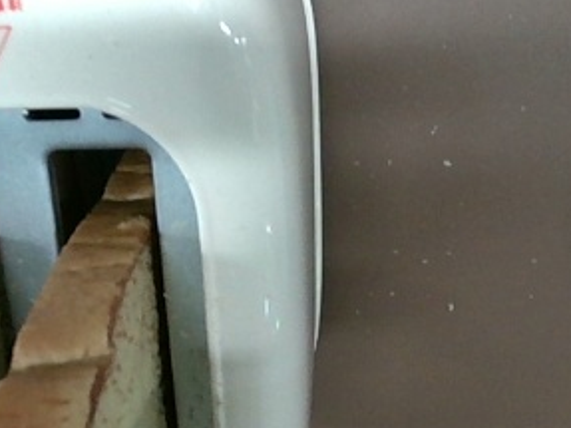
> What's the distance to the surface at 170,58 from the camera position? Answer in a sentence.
The distance between the lens and the surface at 170,58 is 16.7 cm.
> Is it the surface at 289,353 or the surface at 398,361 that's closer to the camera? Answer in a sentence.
Of the surface at 289,353 and the surface at 398,361, the lower depth value goes to the surface at 289,353.
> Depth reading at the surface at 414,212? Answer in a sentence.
In this image, the depth of the surface at 414,212 is roughly 34.6 cm.
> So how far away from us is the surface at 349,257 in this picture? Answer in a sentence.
The surface at 349,257 has a depth from the camera of 35.4 cm.
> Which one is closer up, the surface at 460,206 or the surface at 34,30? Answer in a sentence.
From the camera's viewpoint, the closer of the surface at 460,206 and the surface at 34,30 is the surface at 34,30.
